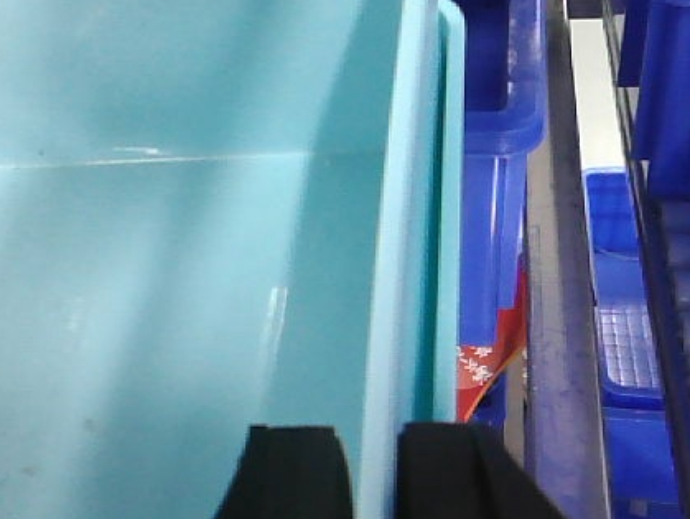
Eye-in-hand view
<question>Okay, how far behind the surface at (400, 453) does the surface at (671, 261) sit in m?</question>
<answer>0.433 m</answer>
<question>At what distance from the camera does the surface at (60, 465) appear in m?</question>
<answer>0.230 m</answer>
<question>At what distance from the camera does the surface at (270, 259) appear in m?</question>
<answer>0.237 m</answer>
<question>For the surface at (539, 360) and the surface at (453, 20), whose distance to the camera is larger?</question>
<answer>The surface at (539, 360)</answer>
